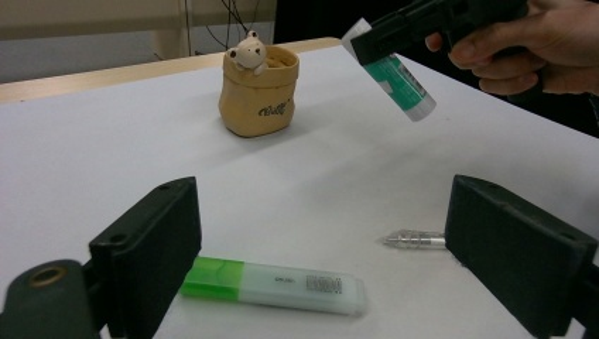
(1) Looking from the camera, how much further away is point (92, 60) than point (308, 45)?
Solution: ~127.6 cm
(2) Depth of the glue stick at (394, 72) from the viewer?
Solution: ~24.9 cm
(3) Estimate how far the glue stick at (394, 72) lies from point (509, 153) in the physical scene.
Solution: ~24.1 cm
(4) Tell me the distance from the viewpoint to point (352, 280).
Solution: ~20.4 cm
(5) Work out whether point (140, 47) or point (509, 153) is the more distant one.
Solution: Point (140, 47)
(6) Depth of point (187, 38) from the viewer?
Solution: ~162.6 cm
